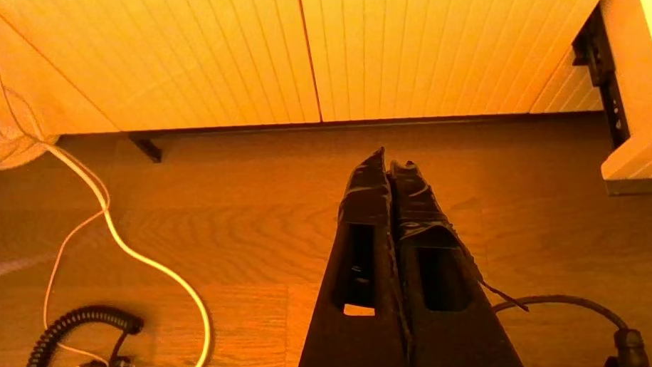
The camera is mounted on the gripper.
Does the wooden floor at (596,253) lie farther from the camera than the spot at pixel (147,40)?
yep
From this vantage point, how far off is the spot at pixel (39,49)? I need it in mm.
540 mm
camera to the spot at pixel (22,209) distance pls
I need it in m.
0.858 m
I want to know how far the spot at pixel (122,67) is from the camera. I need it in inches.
22.6 in
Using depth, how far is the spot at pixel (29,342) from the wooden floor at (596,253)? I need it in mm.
953 mm
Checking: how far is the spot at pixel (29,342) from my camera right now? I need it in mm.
773 mm
